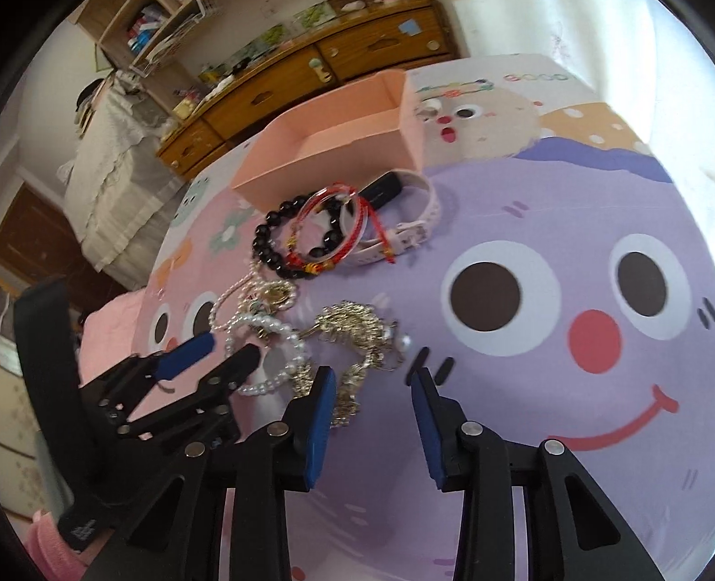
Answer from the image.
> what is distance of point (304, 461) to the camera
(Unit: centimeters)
6.4 centimeters.
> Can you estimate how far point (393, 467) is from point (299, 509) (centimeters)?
7.1 centimeters.
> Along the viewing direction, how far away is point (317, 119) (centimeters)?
28.8 centimeters.
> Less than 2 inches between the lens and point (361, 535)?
No.
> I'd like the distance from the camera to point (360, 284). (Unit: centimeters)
18.2 centimeters.
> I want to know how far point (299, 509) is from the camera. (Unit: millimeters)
132 millimeters.
